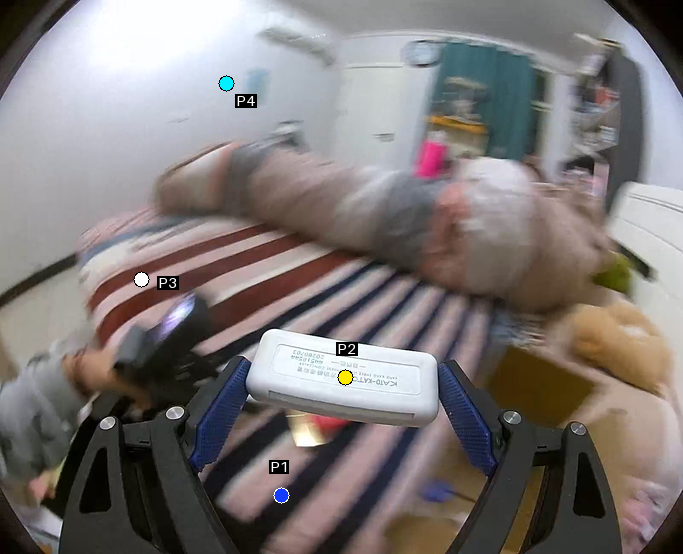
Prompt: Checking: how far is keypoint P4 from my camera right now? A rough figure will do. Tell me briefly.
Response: Estimated at 172 cm.

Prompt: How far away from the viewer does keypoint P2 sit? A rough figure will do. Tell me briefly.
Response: Looks like 10 cm.

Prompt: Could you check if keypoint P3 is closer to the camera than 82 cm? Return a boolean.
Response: True

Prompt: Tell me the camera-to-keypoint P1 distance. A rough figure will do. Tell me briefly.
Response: Close to 20 cm.

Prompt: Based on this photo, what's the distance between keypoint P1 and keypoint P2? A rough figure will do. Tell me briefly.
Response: 21 cm

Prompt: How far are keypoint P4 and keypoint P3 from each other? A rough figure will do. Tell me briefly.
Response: Approximately 239 cm.

